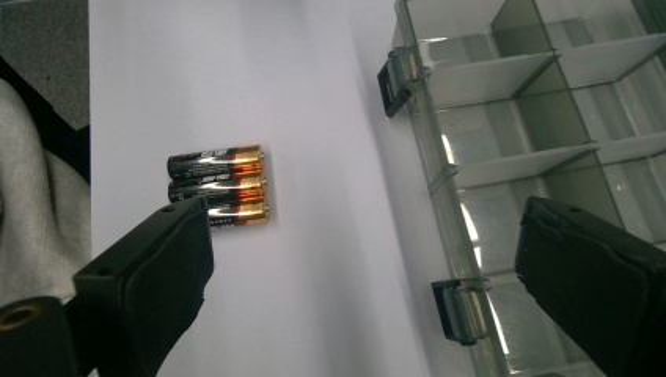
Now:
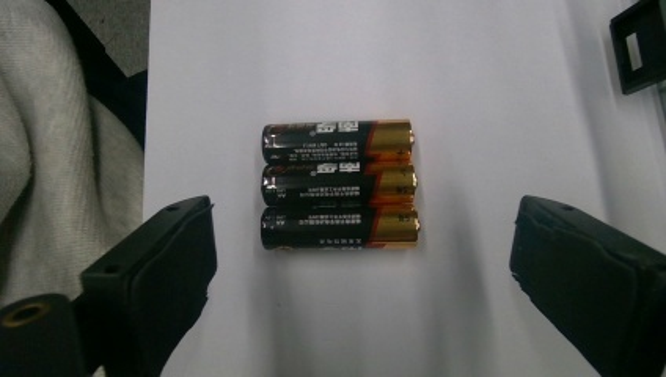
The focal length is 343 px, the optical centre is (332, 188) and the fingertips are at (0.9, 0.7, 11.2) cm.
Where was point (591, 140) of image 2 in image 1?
[375, 146]
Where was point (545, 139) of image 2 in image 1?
[349, 148]
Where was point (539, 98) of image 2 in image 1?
[344, 123]
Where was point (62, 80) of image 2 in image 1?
[21, 140]
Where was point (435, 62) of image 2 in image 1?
[281, 107]
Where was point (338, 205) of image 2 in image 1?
[216, 200]
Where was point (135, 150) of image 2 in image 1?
[83, 186]
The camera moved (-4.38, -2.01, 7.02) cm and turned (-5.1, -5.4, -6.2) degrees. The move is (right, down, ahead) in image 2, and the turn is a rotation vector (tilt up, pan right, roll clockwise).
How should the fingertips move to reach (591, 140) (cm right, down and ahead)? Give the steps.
Same point in image 1: (375, 146)
Lens distortion: small
Corrected for the turn = (375, 146) rotated by (5.1, 5.4, 6.2) degrees = (415, 120)
Disparity in x = 415 - 591 = -176 px
Pixels from centre = 415 - 332 = 83 px
Depth = (focal length * move right - pixels from centre * move ahead) / disparity = (343 * (-4.38) - 83 * 7.02) / (-176) = (-1502.34 - 582.66) / (-176) = -2085 / (-176) = 11.8 cm
Right of the camera = (x - centre x) * depth / focal length = (591 - 332) * 11.8 / 343 = 8.9 cm
Down from the camera = (y - centre y) * depth / focal length = (140 - 188) * 11.8 / 343 = -1.7 cm
From the fingertips = (right, down, depth) - fingertips = (8.9, -1.7, 11.8) - (0.9, 0.7, 11.2) = (8.0, -2.4, 0.6) cm
Would the fingertips close on that exact spot? no
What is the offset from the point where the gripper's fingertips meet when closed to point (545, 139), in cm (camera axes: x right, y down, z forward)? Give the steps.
Same point in image 1: (349, 148)
Lens distortion: small
Corrected for the turn = (349, 148) rotated by (5.1, 5.4, 6.2) degrees = (388, 120)
Disparity in x = 388 - 545 = -157 px
Pixels from centre = 388 - 332 = 56 px
Depth = (focal length * move right - pixels from centre * move ahead) / disparity = (343 * (-4.38) - 56 * 7.02) / (-157) = (-1502.34 - 393.12) / (-157) = -1895.46 / (-157) = 12.1 cm
Right of the camera = (x - centre x) * depth / focal length = (545 - 332) * 12.1 / 343 = 7.5 cm
Down from the camera = (y - centre y) * depth / focal length = (139 - 188) * 12.1 / 343 = -1.7 cm
From the fingertips = (right, down, depth) - fingertips = (7.5, -1.7, 12.1) - (0.9, 0.7, 11.2) = (6.6, -2.4, 0.9) cm
Would the fingertips close on that exact spot? no
